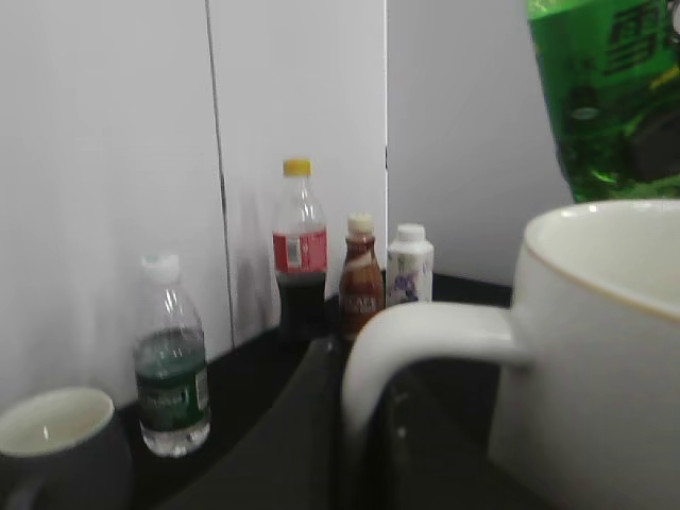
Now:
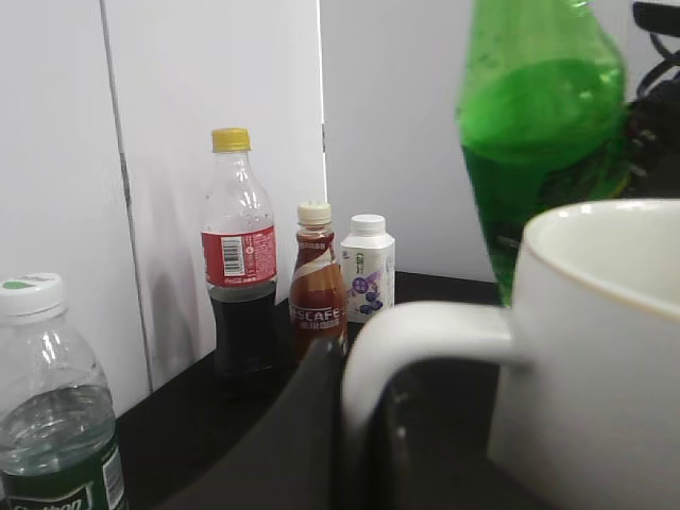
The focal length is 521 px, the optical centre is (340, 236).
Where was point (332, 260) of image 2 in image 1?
[372, 260]
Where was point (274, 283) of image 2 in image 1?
[324, 274]
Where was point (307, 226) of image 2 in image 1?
[354, 233]
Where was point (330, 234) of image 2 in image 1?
[372, 240]
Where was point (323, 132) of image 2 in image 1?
[386, 153]
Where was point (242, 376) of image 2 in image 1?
[297, 342]
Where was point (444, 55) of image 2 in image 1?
[490, 91]
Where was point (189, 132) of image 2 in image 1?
[271, 157]
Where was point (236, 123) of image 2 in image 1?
[308, 149]
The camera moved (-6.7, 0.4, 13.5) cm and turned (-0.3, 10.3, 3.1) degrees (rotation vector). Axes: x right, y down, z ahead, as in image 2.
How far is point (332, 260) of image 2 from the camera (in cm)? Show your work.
Match in image 1: (372, 260)
Lens distortion: small
Without the rotation = (372, 260) rotated by (0.3, -10.3, -3.1) degrees = (279, 258)
Shift in x = 279 - 332 = -53 px
Pixels from centre = 279 - 340 = -61 px
Depth = (focal length × move right - pixels from centre × move ahead) / shift = (521 × (-6.7) - (-61) × 13.5) / (-53) = (-3490.7 - (-823.5)) / (-53) = -2667.2 / (-53) = 50.3 cm
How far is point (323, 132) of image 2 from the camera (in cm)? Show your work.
Match in image 1: (386, 153)
Lens distortion: small
Without the rotation = (386, 153) rotated by (0.3, -10.3, -3.1) degrees = (287, 150)
Shift in x = 287 - 323 = -36 px
Pixels from centre = 287 - 340 = -53 px
Depth = (focal length × move right - pixels from centre × move ahead) / shift = (521 × (-6.7) - (-53) × 13.5) / (-36) = (-3490.7 - (-715.5)) / (-36) = -2775.2 / (-36) = 77.1 cm
